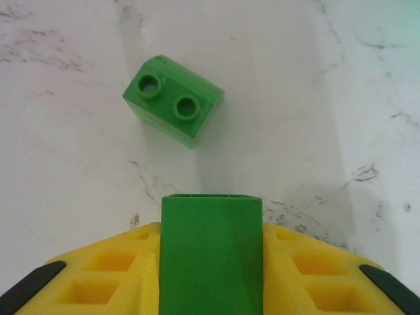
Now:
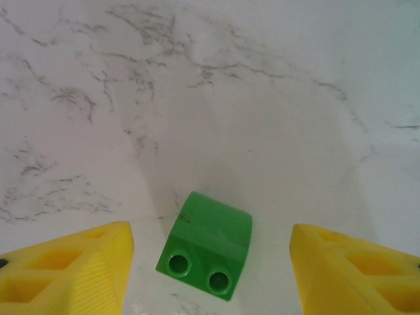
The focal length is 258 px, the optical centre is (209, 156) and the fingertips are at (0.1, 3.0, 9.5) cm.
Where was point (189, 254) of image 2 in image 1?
[160, 79]
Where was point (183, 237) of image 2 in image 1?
[156, 68]
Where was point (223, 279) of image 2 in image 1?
[191, 111]
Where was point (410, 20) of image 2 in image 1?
out of view
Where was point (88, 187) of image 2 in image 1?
[62, 44]
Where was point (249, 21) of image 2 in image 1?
out of view
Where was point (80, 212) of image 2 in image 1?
[48, 67]
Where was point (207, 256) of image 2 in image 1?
[178, 89]
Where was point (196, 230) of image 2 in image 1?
[170, 69]
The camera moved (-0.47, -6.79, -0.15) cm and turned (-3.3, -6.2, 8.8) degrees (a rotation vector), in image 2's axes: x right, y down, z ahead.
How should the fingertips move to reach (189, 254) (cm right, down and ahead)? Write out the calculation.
Same point in image 1: (160, 79)
Lens distortion: small
Without the rotation = (160, 79) rotated by (3.3, 6.2, -8.8) degrees = (175, 70)
Disparity in y = 70 - 254 = -184 px
Pixels from centre = 70 - 156 = -86 px
Depth = (focal length * move down - pixels from centre * move ahead) / disparity = (258 * (-6.79) - (-86) * (-0.15)) / (-184) = (-1751.82 - 12.9) / (-184) = -1764.72 / (-184) = 9.6 cm
Right of the camera = (x - centre x) * depth / focal length = (189 - 209) * 9.6 / 258 = -0.7 cm
Down from the camera = (y - centre y) * depth / focal length = (254 - 156) * 9.6 / 258 = 3.6 cm
From the fingertips = (right, down, depth) - fingertips = (-0.7, 3.6, 9.6) - (0.1, 3.0, 9.5) = (-0.8, 0.6, 0.1) cm
Between the fingers? yes
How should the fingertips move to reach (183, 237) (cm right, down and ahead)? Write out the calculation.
Same point in image 1: (156, 68)
Lens distortion: small
Without the rotation = (156, 68) rotated by (3.3, 6.2, -8.8) degrees = (170, 60)
Disparity in y = 60 - 237 = -177 px
Pixels from centre = 60 - 156 = -96 px
Depth = (focal length * move down - pixels from centre * move ahead) / disparity = (258 * (-6.79) - (-96) * (-0.15)) / (-177) = (-1751.82 - 14.4) / (-177) = -1766.22 / (-177) = 10.0 cm
Right of the camera = (x - centre x) * depth / focal length = (183 - 209) * 10.0 / 258 = -1.0 cm
Down from the camera = (y - centre y) * depth / focal length = (237 - 156) * 10.0 / 258 = 3.1 cm
From the fingertips = (right, down, depth) - fingertips = (-1.0, 3.1, 10.0) - (0.1, 3.0, 9.5) = (-1.1, 0.1, 0.5) cm
Between the fingers? yes
